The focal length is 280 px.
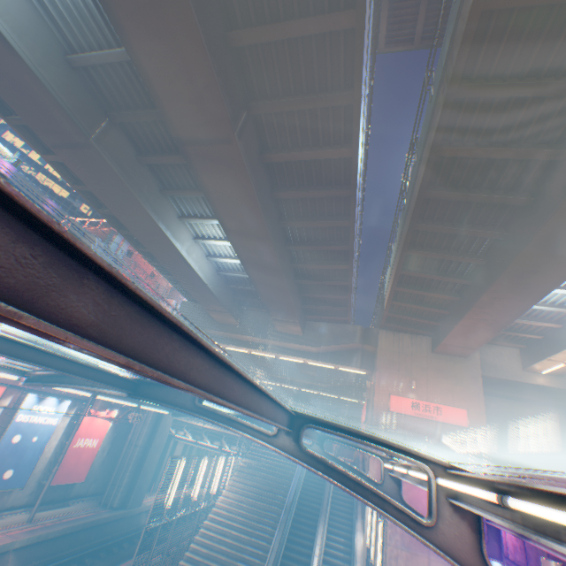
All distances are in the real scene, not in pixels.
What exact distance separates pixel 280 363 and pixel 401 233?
25.9 meters

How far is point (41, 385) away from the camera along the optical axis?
685 centimetres

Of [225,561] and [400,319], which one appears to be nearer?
[225,561]

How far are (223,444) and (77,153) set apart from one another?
2433cm

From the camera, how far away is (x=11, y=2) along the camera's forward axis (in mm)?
7309

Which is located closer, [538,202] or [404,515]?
[404,515]

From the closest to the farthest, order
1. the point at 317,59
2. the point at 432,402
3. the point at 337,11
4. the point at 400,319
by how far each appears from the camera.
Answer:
the point at 337,11 → the point at 317,59 → the point at 432,402 → the point at 400,319

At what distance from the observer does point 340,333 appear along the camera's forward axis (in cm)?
2167

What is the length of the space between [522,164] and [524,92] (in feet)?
7.99

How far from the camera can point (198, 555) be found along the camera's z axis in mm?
13750

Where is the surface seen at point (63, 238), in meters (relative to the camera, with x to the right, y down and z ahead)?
(-0.74, -0.15, 0.95)

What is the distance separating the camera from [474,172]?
31.0ft

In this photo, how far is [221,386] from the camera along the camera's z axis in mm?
2398

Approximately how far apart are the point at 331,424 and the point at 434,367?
659 inches

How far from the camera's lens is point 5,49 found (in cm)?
755

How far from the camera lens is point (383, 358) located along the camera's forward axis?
781 inches

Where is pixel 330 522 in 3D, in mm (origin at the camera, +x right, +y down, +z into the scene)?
(2748, 13895, 16438)

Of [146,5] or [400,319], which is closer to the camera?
[146,5]

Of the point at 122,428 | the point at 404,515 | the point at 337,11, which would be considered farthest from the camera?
the point at 122,428

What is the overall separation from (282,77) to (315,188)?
161 inches

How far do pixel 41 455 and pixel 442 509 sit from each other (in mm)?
20157

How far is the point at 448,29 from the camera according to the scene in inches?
307

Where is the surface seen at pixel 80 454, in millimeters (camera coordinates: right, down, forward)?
(-12775, 10771, 17812)
